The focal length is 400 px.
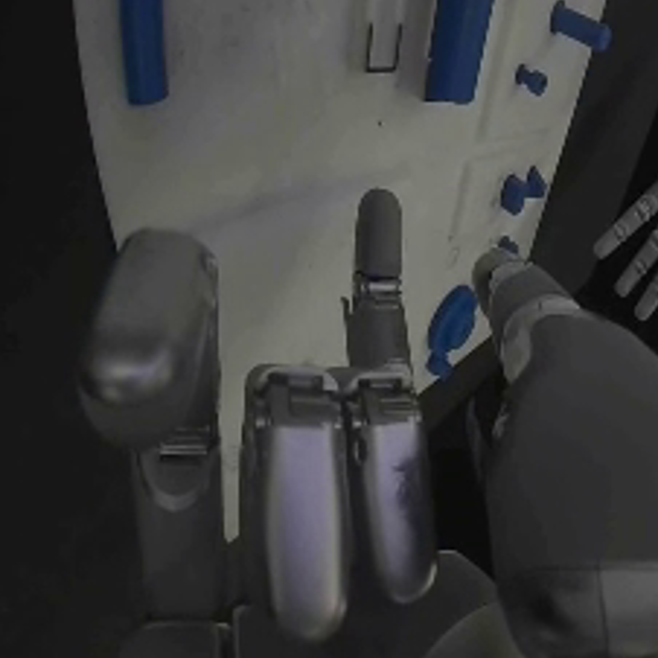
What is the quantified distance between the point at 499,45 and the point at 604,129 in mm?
291

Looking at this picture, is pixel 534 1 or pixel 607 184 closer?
pixel 534 1

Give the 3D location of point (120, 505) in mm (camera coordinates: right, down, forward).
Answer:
(-132, 84, 224)

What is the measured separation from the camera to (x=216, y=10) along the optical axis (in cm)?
12.8

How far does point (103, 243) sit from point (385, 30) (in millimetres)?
140

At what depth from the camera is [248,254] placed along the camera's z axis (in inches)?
7.01

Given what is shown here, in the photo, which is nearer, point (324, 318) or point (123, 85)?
point (123, 85)

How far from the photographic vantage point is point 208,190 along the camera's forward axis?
164 mm

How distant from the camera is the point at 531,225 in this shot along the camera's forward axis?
1.203ft

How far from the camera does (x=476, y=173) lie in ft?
0.87

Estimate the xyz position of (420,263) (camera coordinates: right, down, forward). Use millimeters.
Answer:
(66, -39, 280)

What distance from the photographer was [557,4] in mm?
210

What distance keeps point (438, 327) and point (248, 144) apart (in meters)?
0.22

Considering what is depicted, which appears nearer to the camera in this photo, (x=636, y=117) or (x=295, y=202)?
(x=295, y=202)

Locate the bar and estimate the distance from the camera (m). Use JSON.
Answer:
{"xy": [138, 4], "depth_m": 0.102}

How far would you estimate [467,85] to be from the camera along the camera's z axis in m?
0.18

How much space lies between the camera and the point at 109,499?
0.708ft

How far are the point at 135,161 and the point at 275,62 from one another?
2.50 inches
